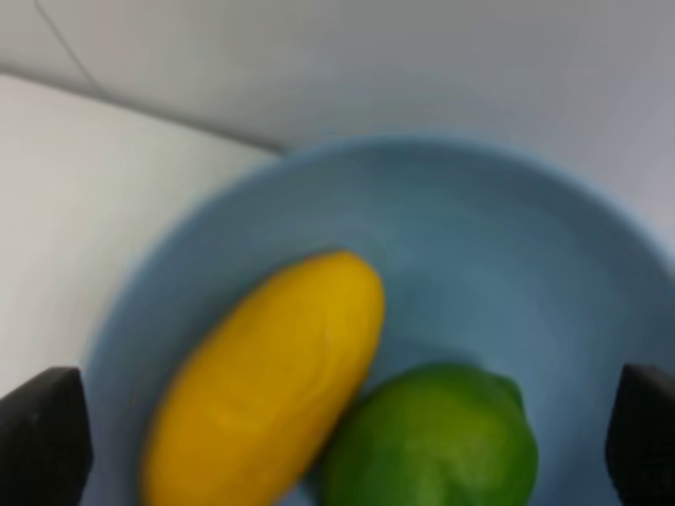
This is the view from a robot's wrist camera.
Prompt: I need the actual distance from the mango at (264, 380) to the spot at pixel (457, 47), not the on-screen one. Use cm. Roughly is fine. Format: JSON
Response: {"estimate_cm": 12}

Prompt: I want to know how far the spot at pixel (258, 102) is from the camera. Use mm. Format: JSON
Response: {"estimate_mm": 281}

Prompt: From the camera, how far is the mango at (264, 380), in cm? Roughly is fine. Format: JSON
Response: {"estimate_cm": 20}

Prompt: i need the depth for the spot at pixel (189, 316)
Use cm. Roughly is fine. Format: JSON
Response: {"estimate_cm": 24}

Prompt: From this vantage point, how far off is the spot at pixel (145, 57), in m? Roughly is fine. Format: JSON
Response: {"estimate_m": 0.28}

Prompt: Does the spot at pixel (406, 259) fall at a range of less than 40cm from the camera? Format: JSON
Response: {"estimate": true}

